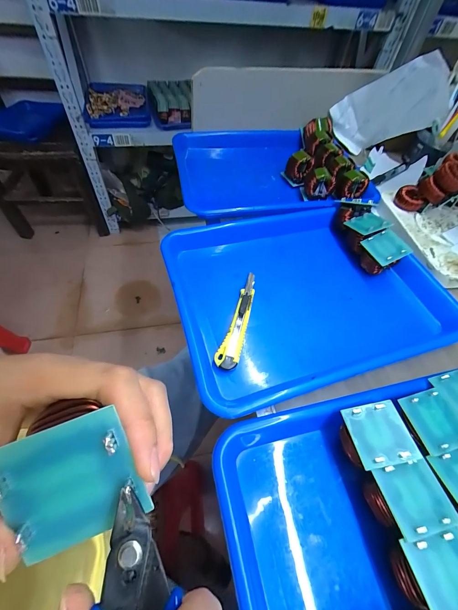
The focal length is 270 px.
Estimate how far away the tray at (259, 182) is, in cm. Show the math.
Opposite edges: (195, 215), (333, 198)
True size across the view ≈ 25.6 cm
Size in pixels = √((333 − 195)² + (215 − 198)²) = 139 px
Distance = focal length × true size / size in pixels = 270 × 25.6 / 139 = 49.7 cm
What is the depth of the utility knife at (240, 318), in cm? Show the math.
Opposite edges: (254, 275), (217, 367)
True size across the view ≈ 11.8 cm
Size in pixels = √((254 − 217)² + (367 − 275)²) = 99 px
Distance = focal length × true size / size in pixels = 270 × 11.8 / 99 = 32.2 cm
